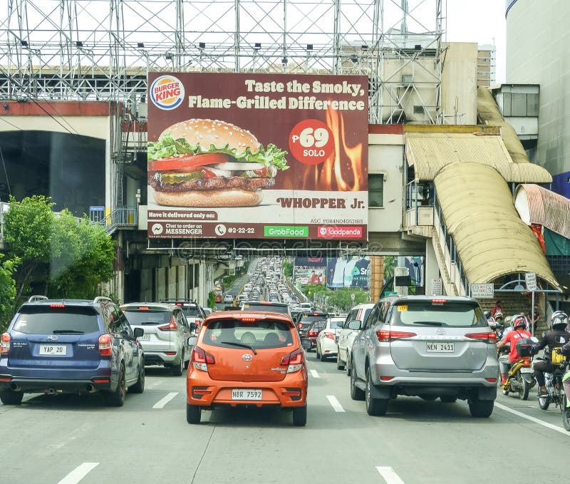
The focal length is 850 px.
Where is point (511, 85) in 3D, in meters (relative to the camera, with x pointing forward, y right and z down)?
(51.47, 13.70, -9.45)

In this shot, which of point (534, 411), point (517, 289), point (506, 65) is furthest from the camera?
point (506, 65)

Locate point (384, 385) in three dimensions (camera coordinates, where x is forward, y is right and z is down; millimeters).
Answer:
(12758, 1492, 2160)

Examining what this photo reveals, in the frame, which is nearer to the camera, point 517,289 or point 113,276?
point 517,289

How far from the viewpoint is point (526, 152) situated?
2124 inches

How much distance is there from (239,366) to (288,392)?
74cm

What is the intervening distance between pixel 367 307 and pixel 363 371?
8.22m

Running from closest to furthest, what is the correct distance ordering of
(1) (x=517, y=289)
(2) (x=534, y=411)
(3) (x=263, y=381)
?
(3) (x=263, y=381) → (2) (x=534, y=411) → (1) (x=517, y=289)

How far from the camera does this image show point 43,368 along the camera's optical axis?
43.0 ft

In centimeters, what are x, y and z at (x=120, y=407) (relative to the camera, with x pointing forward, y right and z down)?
(1406, -272, 273)

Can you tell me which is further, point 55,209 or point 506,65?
point 506,65

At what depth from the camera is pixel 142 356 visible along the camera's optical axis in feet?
54.2

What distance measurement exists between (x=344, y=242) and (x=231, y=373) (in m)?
30.1

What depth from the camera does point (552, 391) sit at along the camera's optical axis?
14125 mm

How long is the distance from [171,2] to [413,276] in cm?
3503

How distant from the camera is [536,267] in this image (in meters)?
29.6

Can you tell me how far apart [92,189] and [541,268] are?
2858cm

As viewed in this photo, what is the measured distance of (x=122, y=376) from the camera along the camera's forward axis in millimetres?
14203

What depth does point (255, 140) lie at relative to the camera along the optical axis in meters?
39.9

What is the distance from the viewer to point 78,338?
1327 cm

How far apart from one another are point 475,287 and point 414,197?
13.9m

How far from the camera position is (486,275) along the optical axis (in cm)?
2959

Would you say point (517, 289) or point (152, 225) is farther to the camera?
point (152, 225)
